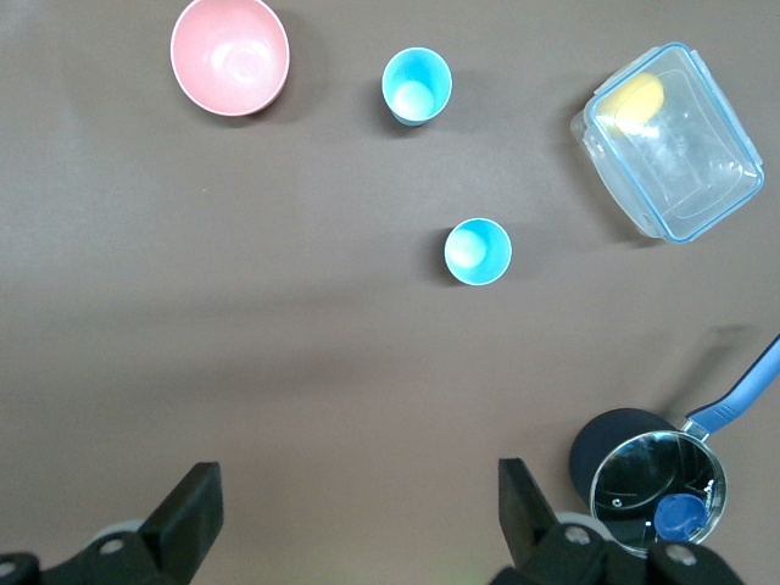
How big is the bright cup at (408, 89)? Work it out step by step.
Physical span ≈ 8.3 cm
Opposite edges: (386, 103), (448, 66)
Apparent span = sqrt((448 - 386)^2 + (103 - 66)^2) = 72 px
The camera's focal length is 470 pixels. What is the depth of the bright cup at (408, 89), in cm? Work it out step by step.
Depth = focal length * physical span / apparent span = 470 * 8.3 / 72 = 54.2 cm
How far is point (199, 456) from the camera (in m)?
0.657
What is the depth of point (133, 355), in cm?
63.4
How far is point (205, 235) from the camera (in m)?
0.612
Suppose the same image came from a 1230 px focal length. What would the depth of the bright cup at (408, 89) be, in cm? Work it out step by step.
Depth = focal length * physical span / apparent span = 1230 * 8.3 / 72 = 141.8 cm
